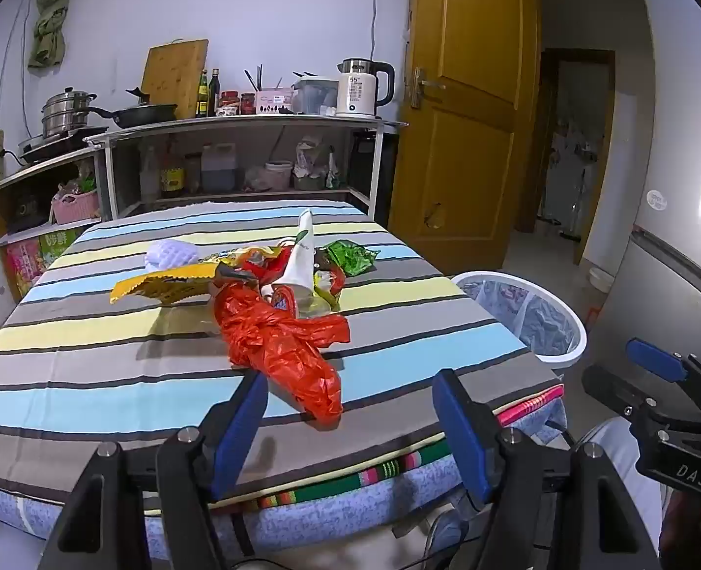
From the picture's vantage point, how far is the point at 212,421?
0.253 ft

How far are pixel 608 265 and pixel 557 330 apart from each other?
7.361 ft

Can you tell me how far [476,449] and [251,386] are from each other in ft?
0.249

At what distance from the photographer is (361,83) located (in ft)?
2.925

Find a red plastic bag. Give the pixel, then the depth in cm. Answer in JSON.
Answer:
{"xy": [284, 345], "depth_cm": 17.5}

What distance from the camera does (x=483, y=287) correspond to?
509 millimetres

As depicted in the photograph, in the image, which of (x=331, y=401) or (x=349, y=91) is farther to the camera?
(x=349, y=91)

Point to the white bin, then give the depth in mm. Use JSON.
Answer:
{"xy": [525, 318], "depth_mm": 495}

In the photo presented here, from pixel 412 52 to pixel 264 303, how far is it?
1235 millimetres

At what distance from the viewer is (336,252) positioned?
0.334m

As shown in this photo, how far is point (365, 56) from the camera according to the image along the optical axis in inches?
47.58

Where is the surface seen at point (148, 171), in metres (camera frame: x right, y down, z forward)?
(-0.870, -0.496, 1.026)

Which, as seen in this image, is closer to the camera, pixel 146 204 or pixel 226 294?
pixel 226 294

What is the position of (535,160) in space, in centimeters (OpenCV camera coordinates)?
(179.0, -122.7, 236.0)

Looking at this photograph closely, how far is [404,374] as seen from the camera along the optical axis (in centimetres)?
21.8

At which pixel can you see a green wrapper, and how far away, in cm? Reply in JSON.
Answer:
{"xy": [351, 257], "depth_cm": 34.7}

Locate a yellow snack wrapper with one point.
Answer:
(166, 289)

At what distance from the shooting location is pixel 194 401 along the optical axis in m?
0.175

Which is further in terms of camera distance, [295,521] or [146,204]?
[146,204]

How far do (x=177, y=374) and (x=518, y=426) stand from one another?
260 millimetres

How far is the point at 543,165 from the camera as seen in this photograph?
7.944ft

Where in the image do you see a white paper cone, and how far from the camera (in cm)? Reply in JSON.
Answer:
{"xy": [299, 257], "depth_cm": 25.9}

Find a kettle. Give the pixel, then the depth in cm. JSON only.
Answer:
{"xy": [363, 87], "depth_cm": 90.1}
